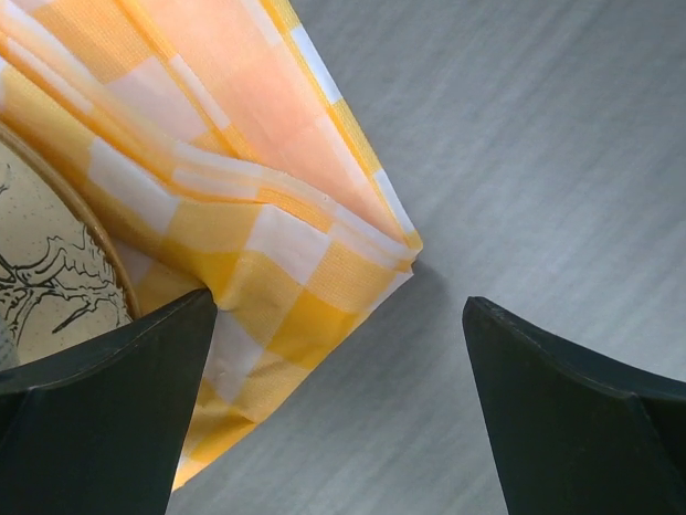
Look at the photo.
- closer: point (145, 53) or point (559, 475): Point (559, 475).
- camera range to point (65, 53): 12 cm.
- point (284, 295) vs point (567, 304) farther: Point (567, 304).
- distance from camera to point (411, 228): 15 cm.
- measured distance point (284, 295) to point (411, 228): 5 cm.
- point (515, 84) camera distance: 15 cm.
